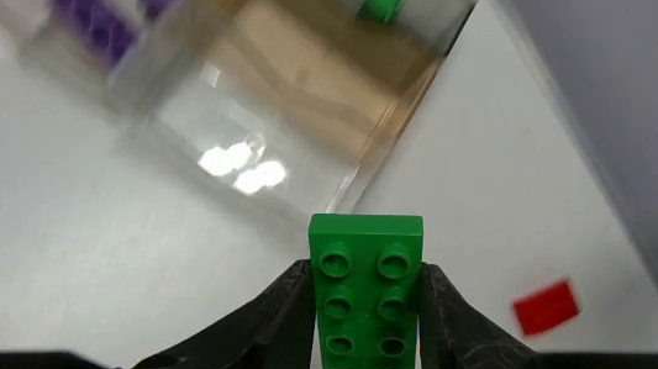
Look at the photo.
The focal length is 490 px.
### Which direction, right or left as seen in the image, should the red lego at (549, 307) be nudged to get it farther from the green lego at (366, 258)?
right

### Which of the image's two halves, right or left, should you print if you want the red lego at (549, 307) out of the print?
left

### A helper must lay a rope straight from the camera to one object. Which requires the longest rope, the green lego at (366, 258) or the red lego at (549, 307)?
the red lego

